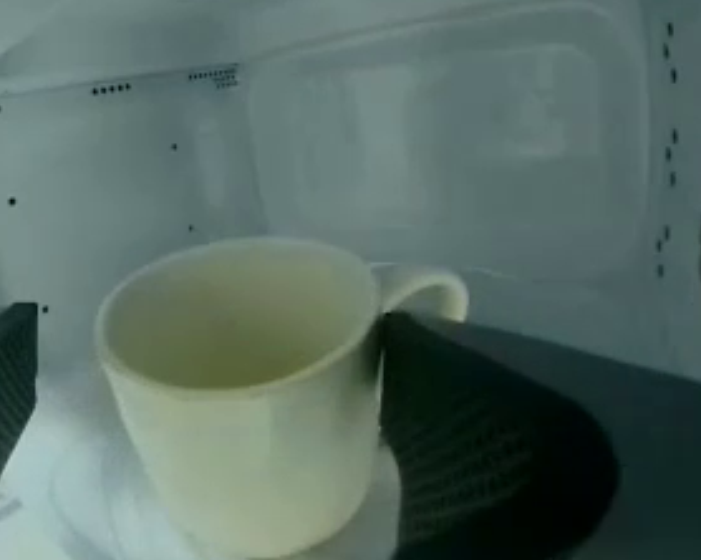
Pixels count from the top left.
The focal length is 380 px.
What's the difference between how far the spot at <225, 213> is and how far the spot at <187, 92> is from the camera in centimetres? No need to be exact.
7 centimetres
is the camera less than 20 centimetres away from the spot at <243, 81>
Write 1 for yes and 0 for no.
0
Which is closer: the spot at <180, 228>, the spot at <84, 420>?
The spot at <84, 420>
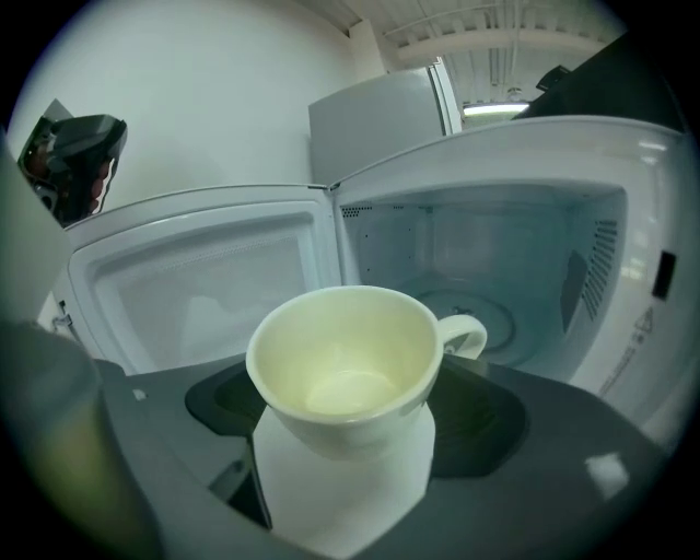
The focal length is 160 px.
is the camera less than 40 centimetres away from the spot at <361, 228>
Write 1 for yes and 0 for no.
1
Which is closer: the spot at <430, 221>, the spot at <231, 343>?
The spot at <231, 343>
